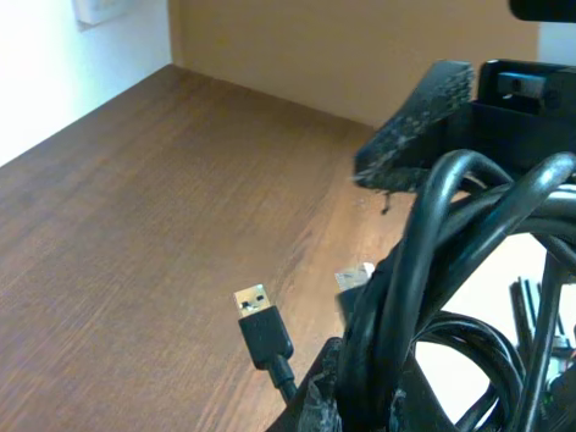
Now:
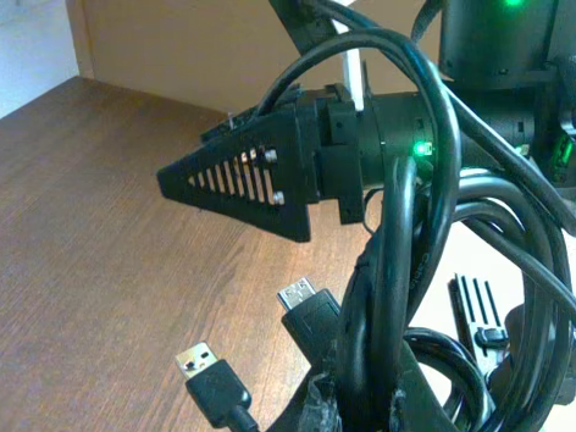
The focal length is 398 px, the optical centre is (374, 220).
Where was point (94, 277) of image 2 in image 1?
[180, 248]
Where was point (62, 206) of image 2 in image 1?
[155, 182]
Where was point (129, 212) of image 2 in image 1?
[211, 192]
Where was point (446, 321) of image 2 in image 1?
[506, 323]
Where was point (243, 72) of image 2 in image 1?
[319, 65]
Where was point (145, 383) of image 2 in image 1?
[221, 349]
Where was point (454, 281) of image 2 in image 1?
[517, 284]
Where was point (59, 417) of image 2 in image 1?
[149, 370]
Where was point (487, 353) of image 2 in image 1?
[550, 360]
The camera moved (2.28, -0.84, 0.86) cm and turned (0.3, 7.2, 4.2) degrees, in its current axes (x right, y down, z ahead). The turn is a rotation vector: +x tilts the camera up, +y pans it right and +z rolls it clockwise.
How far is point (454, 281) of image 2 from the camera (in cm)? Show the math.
Match in image 1: (517, 284)
Lens distortion: small
With the camera's turn undone = (517, 284) rotated by (-0.3, -7.2, -4.2) degrees = (467, 275)
Disparity in x = 467 - 454 = 13 px
Pixels from centre = 467 - 374 = 93 px
Depth = (focal length * move right - pixels from centre * move ahead) / disparity = (398 * 2.28 - 93 * 0.86) / 13 = (907.44 - 79.98) / 13 = 827.46 / 13 = 63.7 cm
